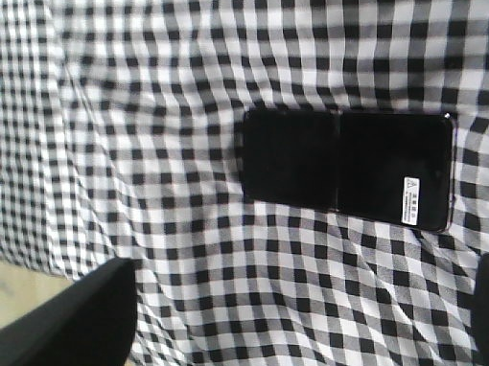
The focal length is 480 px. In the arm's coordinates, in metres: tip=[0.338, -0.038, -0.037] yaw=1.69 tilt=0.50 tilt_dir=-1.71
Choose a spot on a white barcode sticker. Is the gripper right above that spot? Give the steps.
White barcode sticker: at (409, 198)
Where the gripper would land: (455, 155)
Error right in the picture: about -0.025 m
Error up in the picture: about -0.031 m
Picture right, in the arm's axes = (cos(yaw), sin(yaw)) = (cos(1.69), sin(1.69)) = (-0.119, 0.993)
Picture up, in the arm's axes = (-sin(yaw), cos(yaw)) = (-0.993, -0.119)
Move = error right * picture right + error up * picture up = -0.025 * (-0.119, 0.993) + (-0.031) * (-0.993, -0.119) = (0.034, -0.021) m
New position = tip + move = (0.338, -0.038) + (0.034, -0.021) = (0.372, -0.059) m
Length of the move = sqrt(0.034^2 + (-0.021)^2) = 0.040 m
Lined up (within 0.02 m)? 0.040 >= 0.02, so no
